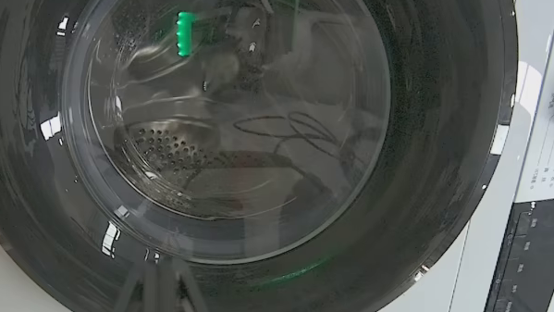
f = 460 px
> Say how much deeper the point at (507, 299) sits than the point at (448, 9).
15.7 centimetres
